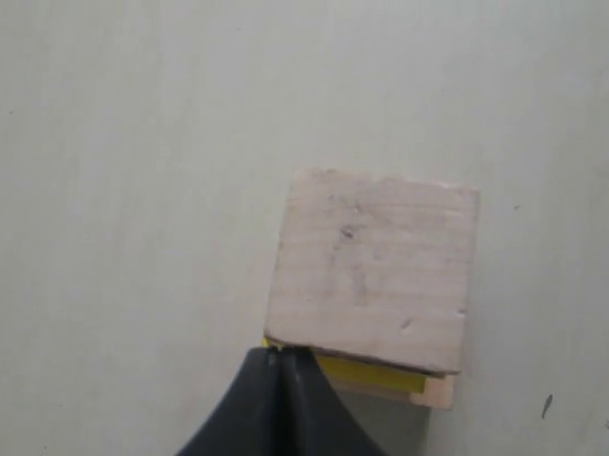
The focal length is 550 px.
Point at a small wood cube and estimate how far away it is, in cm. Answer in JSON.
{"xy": [371, 275], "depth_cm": 11.5}
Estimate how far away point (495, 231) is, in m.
0.339
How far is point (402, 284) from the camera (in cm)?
11.4
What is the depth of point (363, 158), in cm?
36.4
